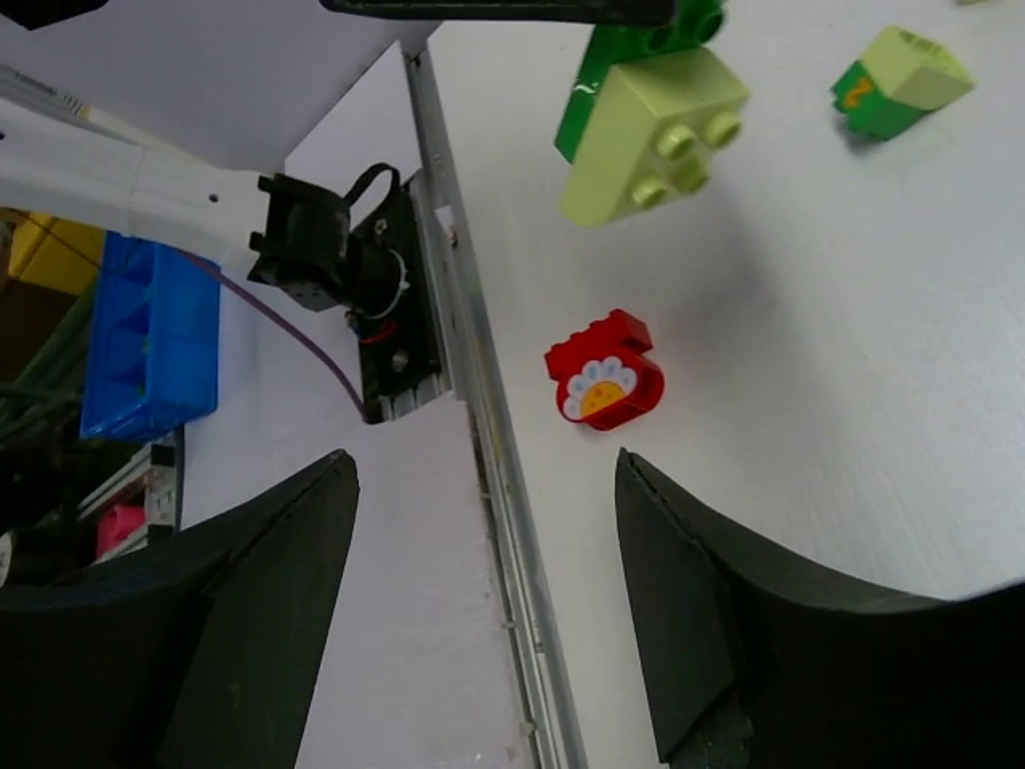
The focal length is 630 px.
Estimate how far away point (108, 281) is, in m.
0.91
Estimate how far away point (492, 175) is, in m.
0.55
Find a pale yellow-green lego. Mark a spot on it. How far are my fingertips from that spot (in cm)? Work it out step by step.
Where the fingertips would meet: at (486, 463), depth ~ 14.9 cm
Pale yellow-green lego: at (667, 108), depth ~ 14.4 cm
Ahead = object depth - fingertip depth = 14.4 - 14.9 = -0.5 cm
Right of the fingertips ~ 4.2 cm
Down from the fingertips ~ -8.2 cm
Straight-line distance = sqrt(ahead**2 + right**2 + down**2) = sqrt((-0.5)**2 + 4.2**2 + (-8.2)**2) = 9.2 cm
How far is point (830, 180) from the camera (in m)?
0.36
